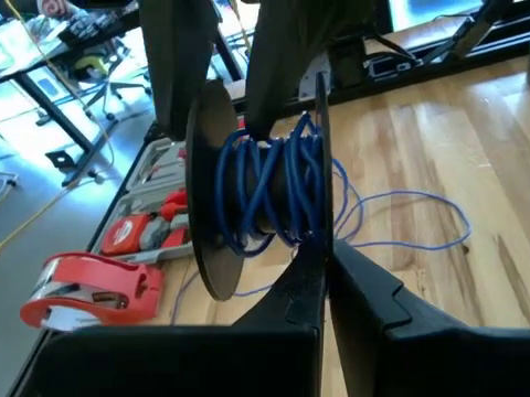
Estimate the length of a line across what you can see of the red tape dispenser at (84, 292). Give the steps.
Physical size ≈ 12.4 cm
Endpoints: (35, 286), (158, 303)
Size in pixels = √((158 - 35)² + (303 - 286)²) = 124 px
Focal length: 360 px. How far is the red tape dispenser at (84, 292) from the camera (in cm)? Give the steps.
Distance from the camera = focal length × physical size / size in pixels = 360 × 12.4 / 124 = 36.0 cm
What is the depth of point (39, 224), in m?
2.43
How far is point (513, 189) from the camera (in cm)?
35.0
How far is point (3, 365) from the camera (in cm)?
161.5
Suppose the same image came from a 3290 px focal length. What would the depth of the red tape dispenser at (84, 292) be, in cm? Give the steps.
Distance from the camera = focal length × physical size / size in pixels = 3290 × 12.4 / 124 = 329.0 cm
